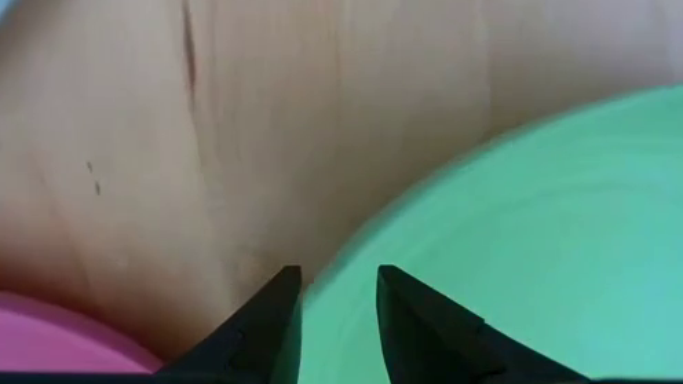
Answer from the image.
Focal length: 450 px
Question: How much lateral travel brings the tool tip in line with the green plate located at <565, 233>?
Answer: Roughly 0.080 m right.

Question: For this image, determine the depth of the green plate located at <565, 233>.
Answer: Depth: 0.148 m.

